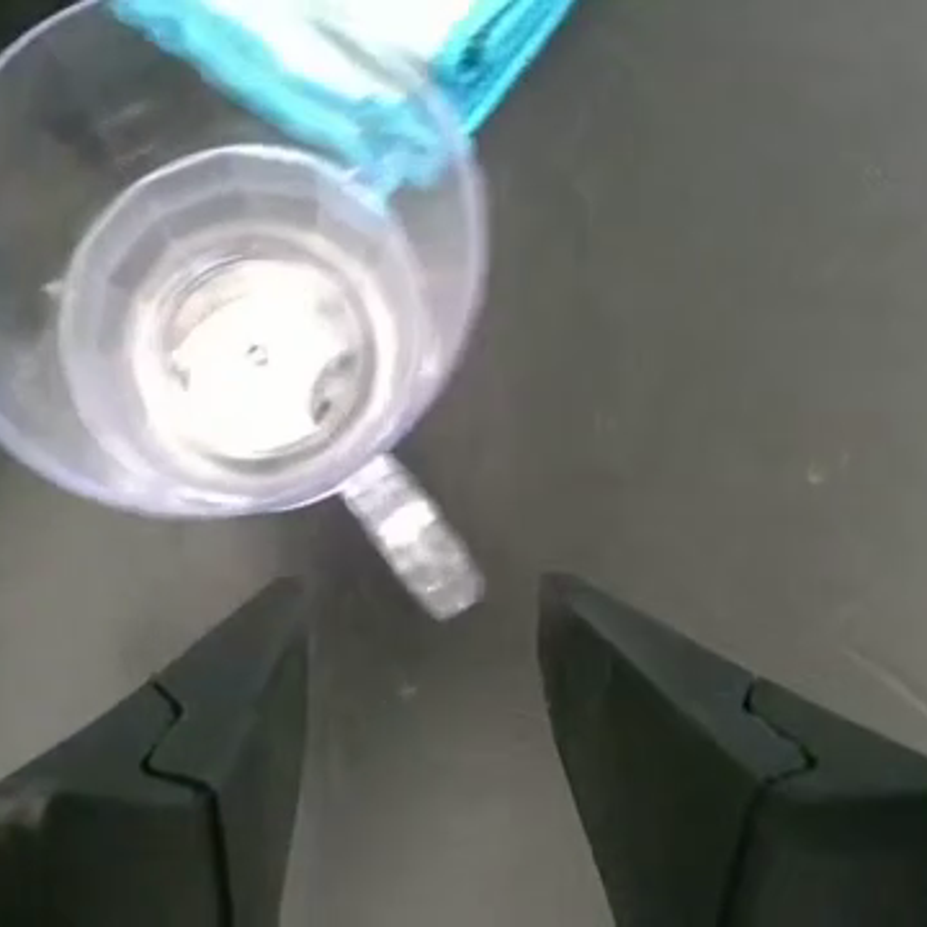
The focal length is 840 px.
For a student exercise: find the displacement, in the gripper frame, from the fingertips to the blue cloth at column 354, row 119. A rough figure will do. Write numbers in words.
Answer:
left one centimetre; up seven centimetres; forward ten centimetres
